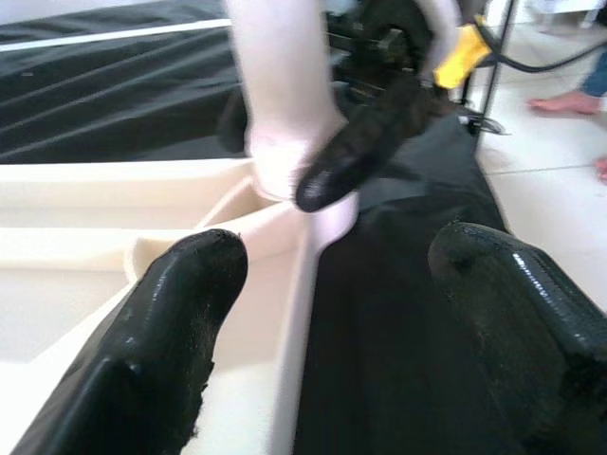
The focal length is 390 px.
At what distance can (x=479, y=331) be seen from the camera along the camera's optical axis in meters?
0.079

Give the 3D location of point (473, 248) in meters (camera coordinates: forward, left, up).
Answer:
(0.083, -0.036, -0.004)

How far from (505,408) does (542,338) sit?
0.017 metres

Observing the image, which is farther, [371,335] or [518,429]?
[371,335]

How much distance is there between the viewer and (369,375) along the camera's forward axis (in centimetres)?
21.0

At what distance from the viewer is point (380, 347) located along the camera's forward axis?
21.9 centimetres

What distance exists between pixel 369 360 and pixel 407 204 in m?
0.131

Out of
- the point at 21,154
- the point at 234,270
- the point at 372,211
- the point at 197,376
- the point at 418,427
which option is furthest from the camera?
the point at 21,154

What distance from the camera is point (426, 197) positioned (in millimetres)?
299

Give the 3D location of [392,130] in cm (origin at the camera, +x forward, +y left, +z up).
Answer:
(15.8, -3.5, 4.0)

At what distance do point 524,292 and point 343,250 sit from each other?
0.680 feet

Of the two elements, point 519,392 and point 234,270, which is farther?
point 234,270

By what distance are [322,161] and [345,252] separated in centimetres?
12.0

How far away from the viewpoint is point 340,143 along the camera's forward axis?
0.156m

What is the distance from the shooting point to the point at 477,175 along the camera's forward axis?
310 millimetres

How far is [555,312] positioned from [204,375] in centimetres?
6.1

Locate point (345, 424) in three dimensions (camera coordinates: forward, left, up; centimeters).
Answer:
(19.5, -2.0, -10.0)

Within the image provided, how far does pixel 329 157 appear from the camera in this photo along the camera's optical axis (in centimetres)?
15.6

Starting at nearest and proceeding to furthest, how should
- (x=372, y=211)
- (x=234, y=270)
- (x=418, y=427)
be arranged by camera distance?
(x=234, y=270) < (x=418, y=427) < (x=372, y=211)

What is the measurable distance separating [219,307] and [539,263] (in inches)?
2.47

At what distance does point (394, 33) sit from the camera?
0.553 feet

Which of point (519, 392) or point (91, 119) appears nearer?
point (519, 392)

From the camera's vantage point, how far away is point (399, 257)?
263mm
